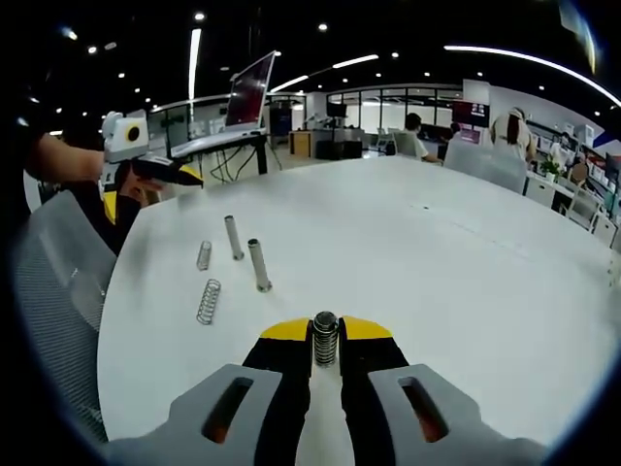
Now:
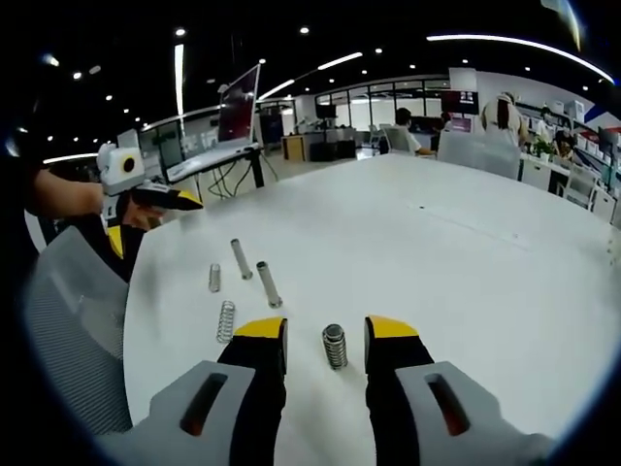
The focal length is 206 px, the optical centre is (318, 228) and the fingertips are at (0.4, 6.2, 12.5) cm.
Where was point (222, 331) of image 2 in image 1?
[203, 310]
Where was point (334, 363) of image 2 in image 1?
[321, 358]
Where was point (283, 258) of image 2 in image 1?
[278, 242]
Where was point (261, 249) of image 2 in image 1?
[257, 232]
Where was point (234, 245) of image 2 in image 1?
[228, 221]
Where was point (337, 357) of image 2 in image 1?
[326, 351]
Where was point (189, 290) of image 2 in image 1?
[178, 266]
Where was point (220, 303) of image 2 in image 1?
[206, 281]
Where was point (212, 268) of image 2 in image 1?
[202, 245]
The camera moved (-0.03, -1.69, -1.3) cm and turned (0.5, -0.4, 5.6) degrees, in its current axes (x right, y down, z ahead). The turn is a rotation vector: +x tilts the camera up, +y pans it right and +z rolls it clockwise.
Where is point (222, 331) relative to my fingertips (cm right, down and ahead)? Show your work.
Same point in image 1: (203, 310)
Lens distortion: too large to triangulate
Depth ≈ 18.7 cm
Right of the camera ≈ -10.4 cm
Down from the camera ≈ 11.2 cm
From the fingertips = (right, down, depth) − fingertips = (-10.4, 11.2, 18.7) − (0.4, 6.2, 12.5) = (-10.8, 5.0, 6.2) cm
Would the fingertips close on that exact spot? no
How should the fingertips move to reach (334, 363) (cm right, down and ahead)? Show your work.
Same point in image 1: (321, 358)
Lens distortion: too large to triangulate
Depth ≈ 14.1 cm
Right of the camera ≈ 1.3 cm
Down from the camera ≈ 11.0 cm
From the fingertips = (right, down, depth) − fingertips = (1.3, 11.0, 14.1) − (0.4, 6.2, 12.5) = (0.9, 4.8, 1.6) cm
Would the fingertips close on that exact spot? no
